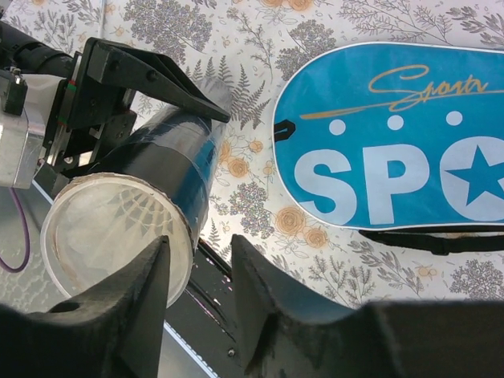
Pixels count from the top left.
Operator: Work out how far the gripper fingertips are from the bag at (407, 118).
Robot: 411 millimeters.
